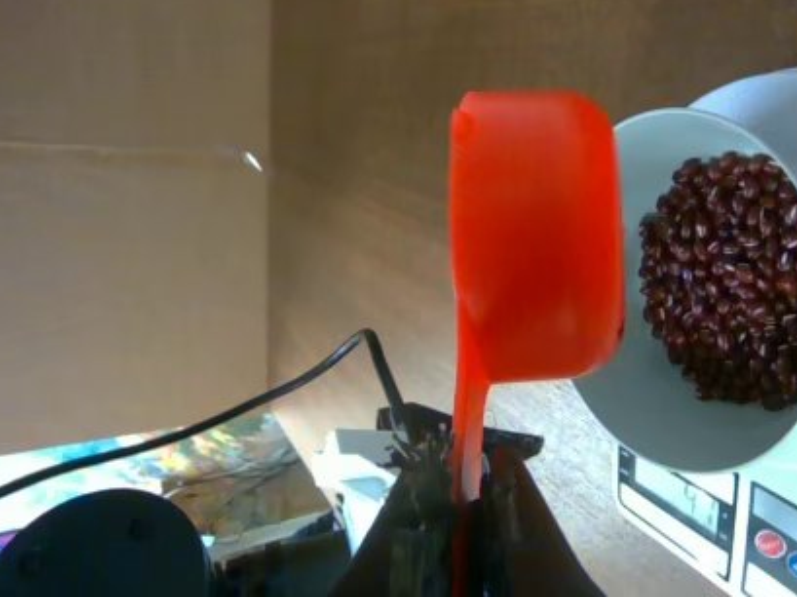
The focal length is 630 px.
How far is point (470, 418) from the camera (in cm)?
8.5
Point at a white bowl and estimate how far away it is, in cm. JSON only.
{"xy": [692, 434], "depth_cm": 22.7}
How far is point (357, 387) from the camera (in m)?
0.677
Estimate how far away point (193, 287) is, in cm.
92.1
